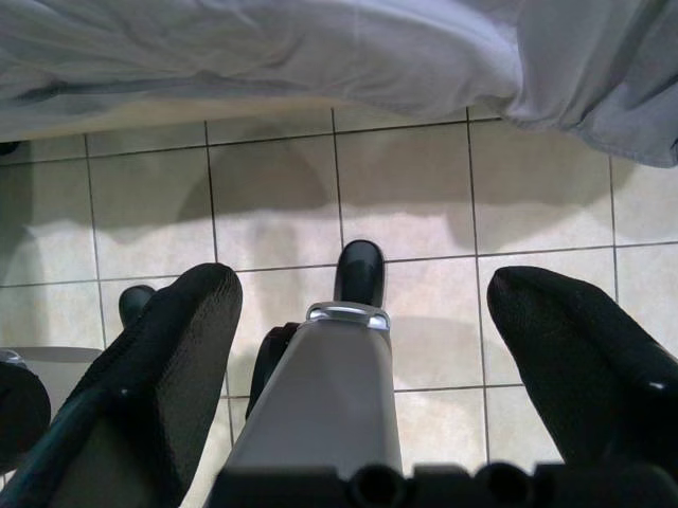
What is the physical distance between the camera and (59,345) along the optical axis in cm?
69.1

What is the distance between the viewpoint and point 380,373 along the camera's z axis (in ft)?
0.73

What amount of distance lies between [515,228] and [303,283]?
0.33 m

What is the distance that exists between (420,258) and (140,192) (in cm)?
44.7

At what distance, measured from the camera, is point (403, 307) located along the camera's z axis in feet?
2.13

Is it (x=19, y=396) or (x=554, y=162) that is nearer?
(x=19, y=396)

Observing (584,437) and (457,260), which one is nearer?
(584,437)

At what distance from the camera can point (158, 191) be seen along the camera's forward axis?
671 millimetres

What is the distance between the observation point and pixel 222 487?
5.0 centimetres

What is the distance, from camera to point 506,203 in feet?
2.06

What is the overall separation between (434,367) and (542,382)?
0.59 metres

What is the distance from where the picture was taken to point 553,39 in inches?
9.86

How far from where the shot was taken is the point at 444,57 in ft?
0.81

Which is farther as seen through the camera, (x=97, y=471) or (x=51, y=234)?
(x=51, y=234)

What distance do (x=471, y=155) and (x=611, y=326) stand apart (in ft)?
1.96

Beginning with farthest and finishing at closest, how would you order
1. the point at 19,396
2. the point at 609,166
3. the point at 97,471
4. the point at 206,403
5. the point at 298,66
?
the point at 609,166 > the point at 19,396 > the point at 298,66 > the point at 206,403 > the point at 97,471

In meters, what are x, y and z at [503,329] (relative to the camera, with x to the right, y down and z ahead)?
(0.039, 0.019, 0.100)

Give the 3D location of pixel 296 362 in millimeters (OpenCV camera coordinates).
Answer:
(-21, 59, 224)

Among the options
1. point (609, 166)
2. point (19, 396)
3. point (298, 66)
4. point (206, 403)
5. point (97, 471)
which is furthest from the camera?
point (609, 166)

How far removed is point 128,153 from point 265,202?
0.23 m

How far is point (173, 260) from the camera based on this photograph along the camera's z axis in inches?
26.32

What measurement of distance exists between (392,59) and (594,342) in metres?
0.22

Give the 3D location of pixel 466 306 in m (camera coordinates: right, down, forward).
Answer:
(0.194, 0.084, 0.638)
